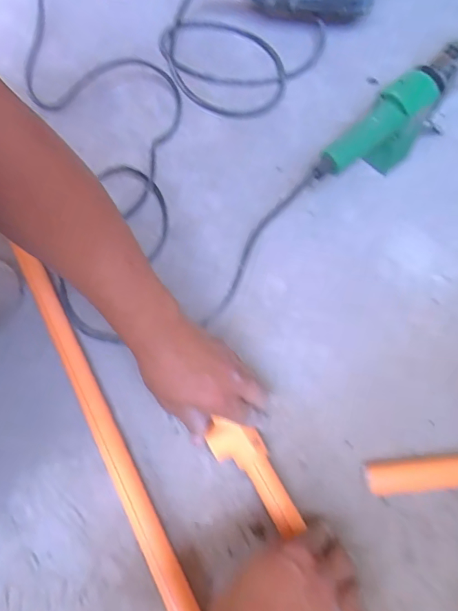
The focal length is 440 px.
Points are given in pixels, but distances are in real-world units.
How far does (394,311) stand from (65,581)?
1.467ft

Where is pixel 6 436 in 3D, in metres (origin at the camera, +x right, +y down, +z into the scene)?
(-0.241, 0.142, 0.482)

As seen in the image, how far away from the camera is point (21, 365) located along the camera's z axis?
508 mm

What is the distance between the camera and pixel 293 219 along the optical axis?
571 mm

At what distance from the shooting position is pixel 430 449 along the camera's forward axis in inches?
18.23

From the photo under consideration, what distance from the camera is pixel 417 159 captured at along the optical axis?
587mm

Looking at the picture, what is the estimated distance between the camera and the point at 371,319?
519mm

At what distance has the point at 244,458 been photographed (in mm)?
441

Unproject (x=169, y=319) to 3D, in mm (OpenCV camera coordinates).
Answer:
(-54, 13, 401)

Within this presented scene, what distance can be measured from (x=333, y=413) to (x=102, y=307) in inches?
10.84

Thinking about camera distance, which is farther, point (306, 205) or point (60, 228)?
point (306, 205)

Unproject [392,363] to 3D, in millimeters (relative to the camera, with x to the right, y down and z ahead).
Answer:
(185, 65, 498)

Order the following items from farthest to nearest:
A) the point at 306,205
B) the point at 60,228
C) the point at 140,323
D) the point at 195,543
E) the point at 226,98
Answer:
the point at 226,98 → the point at 306,205 → the point at 195,543 → the point at 140,323 → the point at 60,228

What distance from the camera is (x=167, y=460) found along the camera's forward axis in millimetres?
467

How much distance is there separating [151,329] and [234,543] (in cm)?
23.2

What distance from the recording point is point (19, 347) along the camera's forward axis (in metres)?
0.515

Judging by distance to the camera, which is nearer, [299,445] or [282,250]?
[299,445]

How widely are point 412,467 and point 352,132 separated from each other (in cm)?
37.7

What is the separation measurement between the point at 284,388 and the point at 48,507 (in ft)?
0.903

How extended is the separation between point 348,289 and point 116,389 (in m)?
0.297

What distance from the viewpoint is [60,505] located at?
45.5 cm

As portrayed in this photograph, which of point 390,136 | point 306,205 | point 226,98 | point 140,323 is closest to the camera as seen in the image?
point 140,323

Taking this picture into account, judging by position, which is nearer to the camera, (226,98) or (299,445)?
(299,445)
